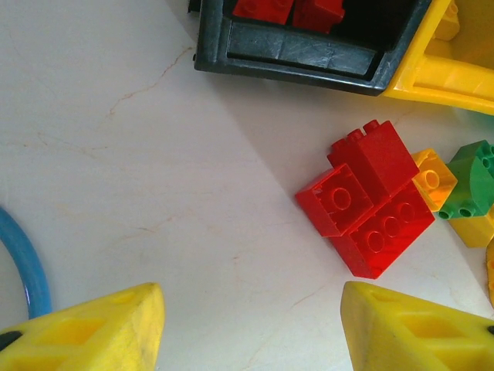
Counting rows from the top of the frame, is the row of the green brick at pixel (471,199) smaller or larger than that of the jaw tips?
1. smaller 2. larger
1
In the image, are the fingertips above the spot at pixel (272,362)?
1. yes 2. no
1
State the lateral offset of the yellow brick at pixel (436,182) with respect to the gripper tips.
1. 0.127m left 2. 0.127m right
2
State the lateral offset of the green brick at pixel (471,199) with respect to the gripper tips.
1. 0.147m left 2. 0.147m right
2
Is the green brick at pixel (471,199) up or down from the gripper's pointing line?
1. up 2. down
2
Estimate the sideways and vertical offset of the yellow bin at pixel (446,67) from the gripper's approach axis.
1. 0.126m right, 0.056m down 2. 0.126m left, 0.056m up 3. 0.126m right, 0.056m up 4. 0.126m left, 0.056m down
3
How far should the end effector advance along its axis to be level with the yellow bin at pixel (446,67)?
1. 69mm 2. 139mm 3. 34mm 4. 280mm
2
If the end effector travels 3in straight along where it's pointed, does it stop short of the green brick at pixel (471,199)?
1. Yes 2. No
1
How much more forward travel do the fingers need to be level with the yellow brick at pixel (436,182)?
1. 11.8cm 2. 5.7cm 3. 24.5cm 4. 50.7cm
1
